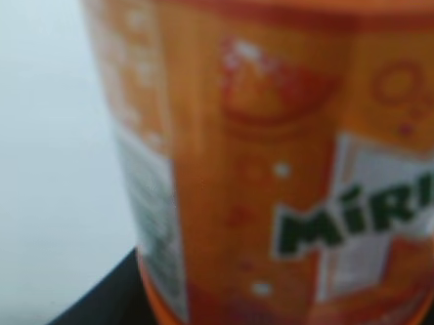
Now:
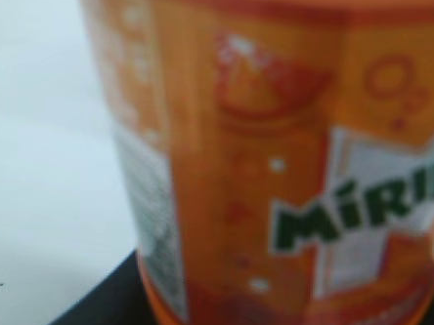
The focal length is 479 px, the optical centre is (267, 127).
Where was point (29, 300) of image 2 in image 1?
out of view
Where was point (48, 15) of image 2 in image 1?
out of view
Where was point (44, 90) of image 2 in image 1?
out of view
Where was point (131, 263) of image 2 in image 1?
on the gripper
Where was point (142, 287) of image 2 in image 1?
on the gripper
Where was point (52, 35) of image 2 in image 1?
out of view
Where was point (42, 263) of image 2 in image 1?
out of view
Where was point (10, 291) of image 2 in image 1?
out of view
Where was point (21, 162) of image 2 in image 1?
out of view
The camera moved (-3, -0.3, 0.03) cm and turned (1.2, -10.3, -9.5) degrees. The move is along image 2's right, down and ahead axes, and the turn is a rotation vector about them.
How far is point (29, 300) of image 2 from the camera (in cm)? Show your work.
In image 1: out of view, so can't triangulate
Depth by eye ~ 18.7 cm
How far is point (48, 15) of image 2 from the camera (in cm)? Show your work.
In image 1: out of view, so can't triangulate
Depth by eye ~ 35.8 cm
